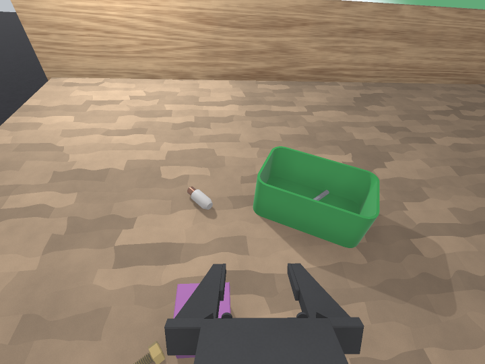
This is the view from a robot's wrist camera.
So how far away from us is point 67,114 in this picture? Measure in cm. Format: JSON
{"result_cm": 51.2}
Depth check: is point 170,55 in front of point 363,204 from the camera's point of view? Format: JSON
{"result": false}
Depth reading at the plug located at 200,198? Measure in cm. Format: JSON
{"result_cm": 34.9}
Depth reading at point 141,94? Measure in cm. Format: JSON
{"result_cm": 59.9}
How far does the camera sit from the bin located at 311,184? Measure in cm. Format: JSON
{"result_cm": 39.6}
